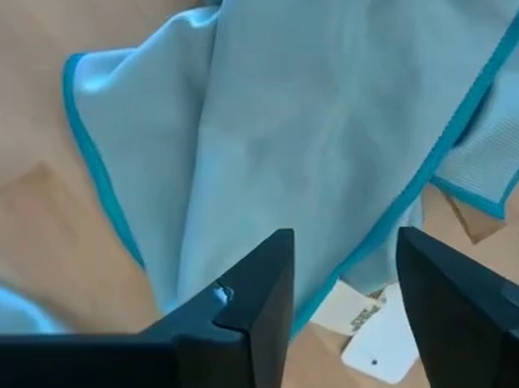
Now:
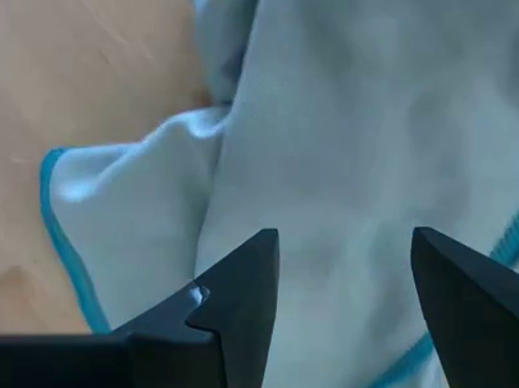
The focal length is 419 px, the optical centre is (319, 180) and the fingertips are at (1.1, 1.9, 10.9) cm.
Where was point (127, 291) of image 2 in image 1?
[138, 178]
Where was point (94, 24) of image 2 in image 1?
out of view
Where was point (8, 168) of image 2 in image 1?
[31, 75]
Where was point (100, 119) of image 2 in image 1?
[110, 27]
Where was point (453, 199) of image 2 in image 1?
[406, 86]
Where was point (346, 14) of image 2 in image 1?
out of view
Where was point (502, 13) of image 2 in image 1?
out of view
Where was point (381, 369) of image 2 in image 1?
[356, 240]
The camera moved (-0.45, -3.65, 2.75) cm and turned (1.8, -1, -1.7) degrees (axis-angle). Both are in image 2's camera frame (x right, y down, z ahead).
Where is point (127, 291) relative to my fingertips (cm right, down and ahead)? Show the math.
Same point in image 1: (138, 178)
Lens distortion: small
Corrected for the turn = (138, 178) rotated by (-1.8, 1, 1.7) degrees = (147, 186)
Disparity in y = 186 - 291 = -105 px
Pixels from centre = 186 - 180 = 6 px
Depth = (focal length * move down - pixels from centre * move ahead) / disparity = (419 * (-3.65) - 6 * 2.75) / (-105) = (-1529.35 - 16.5) / (-105) = -1545.85 / (-105) = 14.7 cm
Right of the camera = (x - centre x) * depth / focal length = (127 - 319) * 14.7 / 419 = -6.7 cm
Down from the camera = (y - centre y) * depth / focal length = (291 - 180) * 14.7 / 419 = 3.9 cm
From the fingertips = (right, down, depth) - fingertips = (-6.7, 3.9, 14.7) - (1.1, 1.9, 10.9) = (-7.8, 2.0, 3.8) cm
Would the fingertips close on that exact spot? no
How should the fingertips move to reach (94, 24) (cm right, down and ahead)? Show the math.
Same point in image 1: out of view, so can't triangulate
Depth ≈ 13.0 cm
Right of the camera = (x - centre x) * depth / focal length = (94 - 319) * 13.0 / 419 = -7.0 cm
Down from the camera = (y - centre y) * depth / focal length = (24 - 180) * 13.0 / 419 = -4.8 cm
From the fingertips = (right, down, depth) - fingertips = (-7.0, -4.8, 13.0) - (1.1, 1.9, 10.9) = (-8.1, -6.7, 2.1) cm
Would the fingertips close on that exact spot? no
